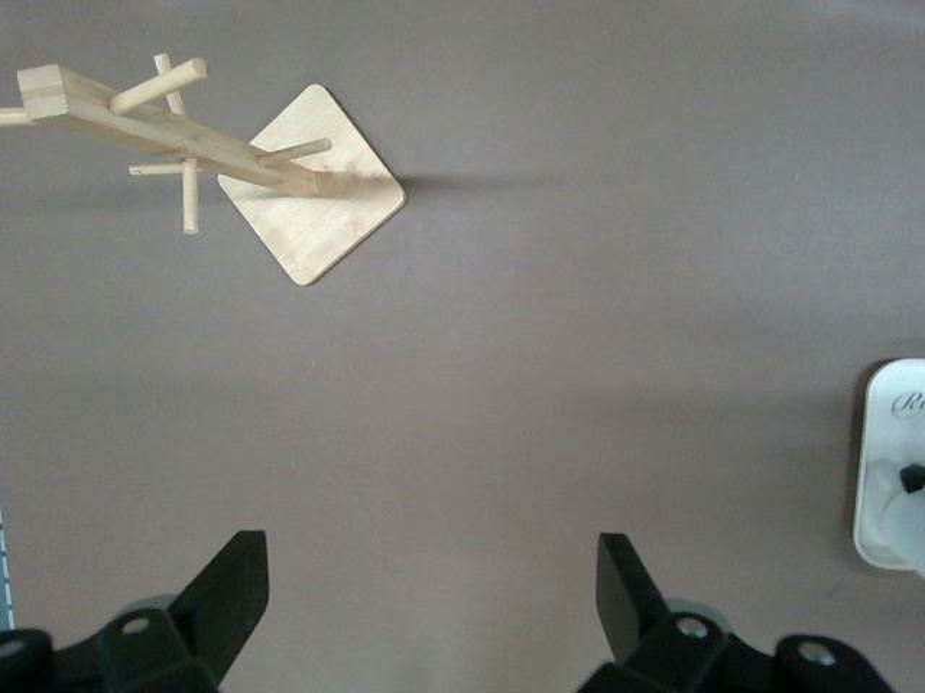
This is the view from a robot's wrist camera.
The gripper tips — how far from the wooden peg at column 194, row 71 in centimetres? approx. 26.9 centimeters
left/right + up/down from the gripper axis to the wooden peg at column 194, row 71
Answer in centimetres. left: 12.8 centimeters, up: 19.4 centimeters
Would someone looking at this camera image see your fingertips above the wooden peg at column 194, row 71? no
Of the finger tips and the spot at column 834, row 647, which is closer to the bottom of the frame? the spot at column 834, row 647
